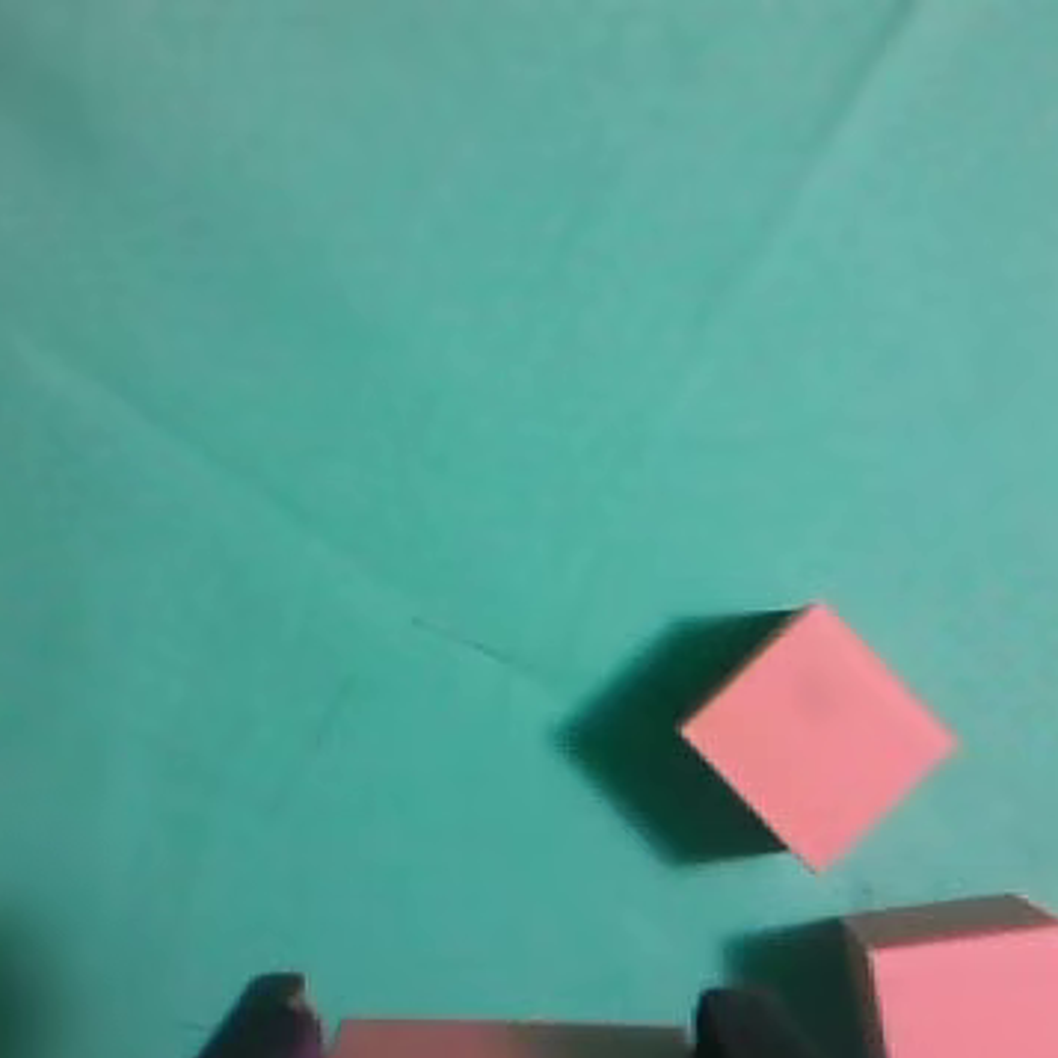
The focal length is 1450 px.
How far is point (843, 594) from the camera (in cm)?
24.6
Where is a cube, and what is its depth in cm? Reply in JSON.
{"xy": [970, 979], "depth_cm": 22.3}
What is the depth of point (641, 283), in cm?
25.0
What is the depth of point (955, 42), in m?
0.245
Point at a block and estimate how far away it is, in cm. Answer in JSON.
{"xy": [813, 733], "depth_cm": 22.8}
